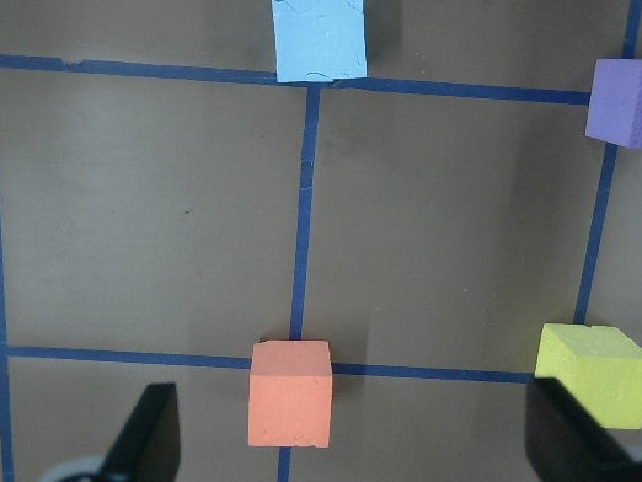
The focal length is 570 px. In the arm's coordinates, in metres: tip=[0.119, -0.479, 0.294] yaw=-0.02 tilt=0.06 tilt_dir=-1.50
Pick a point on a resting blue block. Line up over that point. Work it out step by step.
Resting blue block: at (319, 20)
Where the gripper would land: (320, 202)
Error right in the picture ≈ -0.002 m
Error up in the picture ≈ 0.132 m
Picture right, in the arm's axes = (cos(yaw), sin(yaw)) = (cos(-0.02), sin(-0.02)) = (1.000, -0.020)
Picture up, in the arm's axes = (-sin(yaw), cos(yaw)) = (0.020, 1.000)
Move = error right · picture right + error up · picture up = -0.002 · (1.000, -0.020) + 0.132 · (0.020, 1.000) = (0.001, 0.132) m
Goal = tip + move = (0.119, -0.479) + (0.001, 0.132) = (0.120, -0.347) m
Length of the move = √(0.001² + 0.132²) = 0.132 m
Lined up before the move (within 0.02 m)? 0.132 ≥ 0.02, so no
